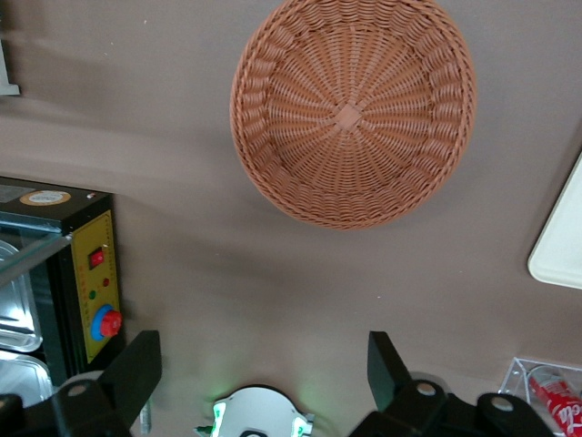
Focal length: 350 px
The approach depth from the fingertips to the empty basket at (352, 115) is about 33.0 centimeters.
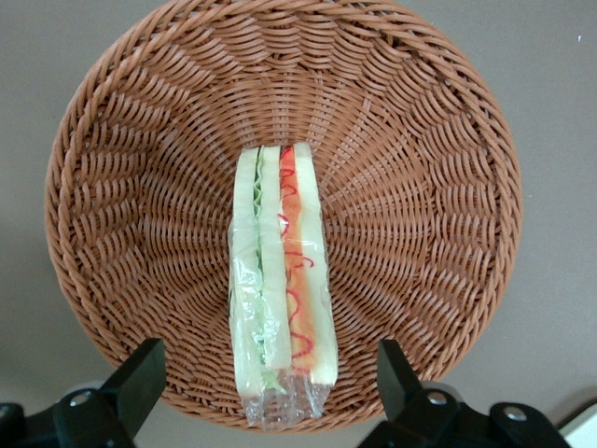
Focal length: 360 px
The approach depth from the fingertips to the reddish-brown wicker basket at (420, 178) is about 10.9 centimeters.
